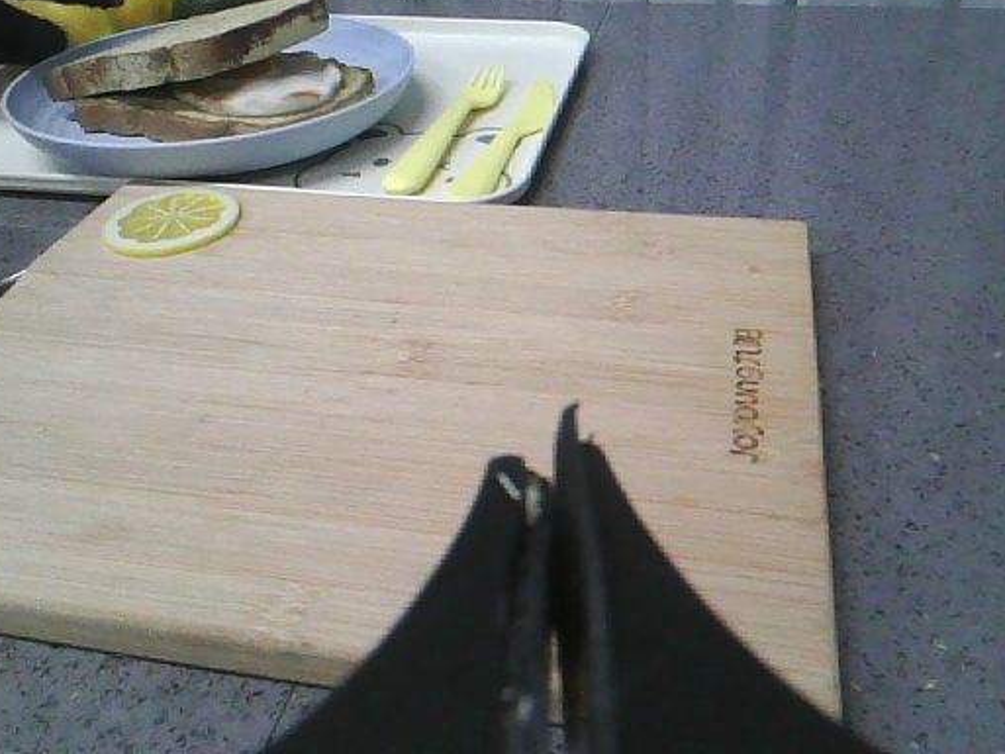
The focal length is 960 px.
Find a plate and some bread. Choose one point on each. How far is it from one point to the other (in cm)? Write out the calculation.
Plate: pixel (373, 47), depth ≈ 61.8 cm
Bread: pixel (208, 44), depth ≈ 48.6 cm
Gap in the image plane ≈ 6.7 cm
Depth gap = 61.8 - 48.6 = 13.2 cm
Straight-line distance = sqrt(gap in the image plane^2 + depth gap^2) = sqrt(6.7^2 + 13.2^2) = 14.8 cm
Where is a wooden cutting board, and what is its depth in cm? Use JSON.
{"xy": [208, 459], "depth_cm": 31.2}
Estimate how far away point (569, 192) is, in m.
0.491
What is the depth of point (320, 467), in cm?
30.8
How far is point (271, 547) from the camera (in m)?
0.281
